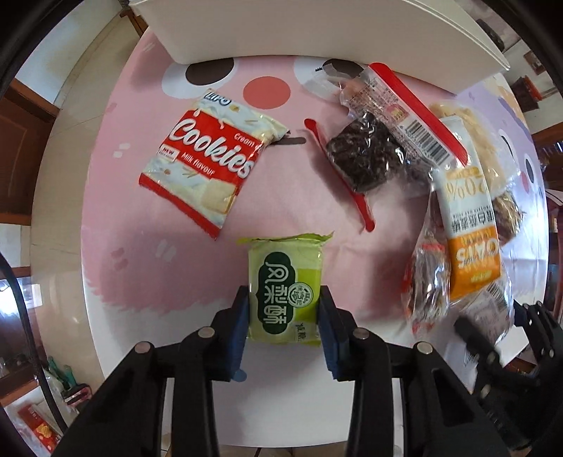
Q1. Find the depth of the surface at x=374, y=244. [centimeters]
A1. 13.3

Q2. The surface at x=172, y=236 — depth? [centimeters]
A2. 12.7

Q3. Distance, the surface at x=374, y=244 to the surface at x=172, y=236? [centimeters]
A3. 13.1

